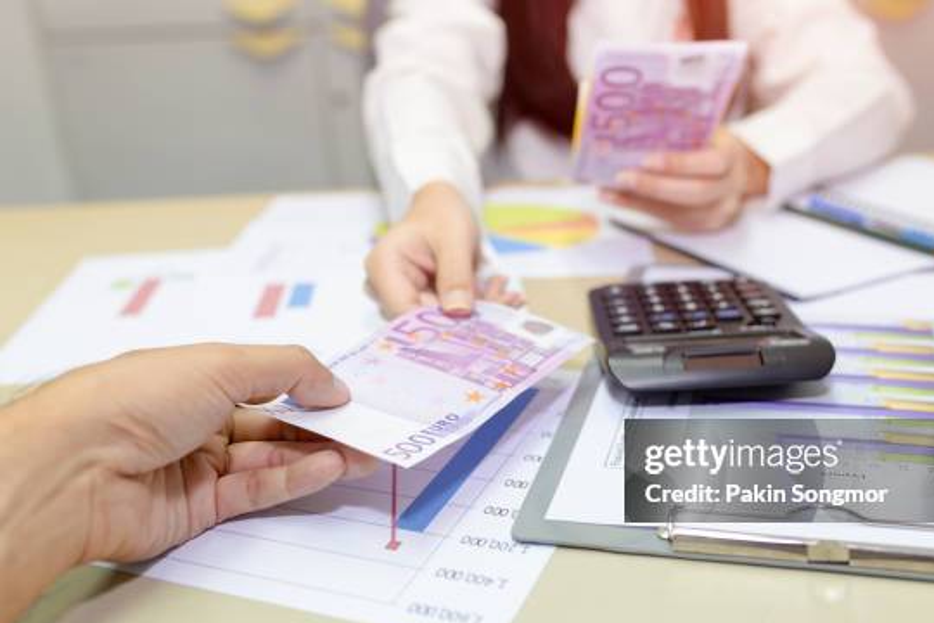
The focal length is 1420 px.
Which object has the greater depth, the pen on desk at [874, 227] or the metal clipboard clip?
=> the pen on desk
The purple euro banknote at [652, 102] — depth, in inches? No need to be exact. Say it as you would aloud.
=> thirty-five inches
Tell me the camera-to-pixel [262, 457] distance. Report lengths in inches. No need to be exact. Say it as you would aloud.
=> twenty-six inches
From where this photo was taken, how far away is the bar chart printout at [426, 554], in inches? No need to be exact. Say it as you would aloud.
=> twenty-four inches
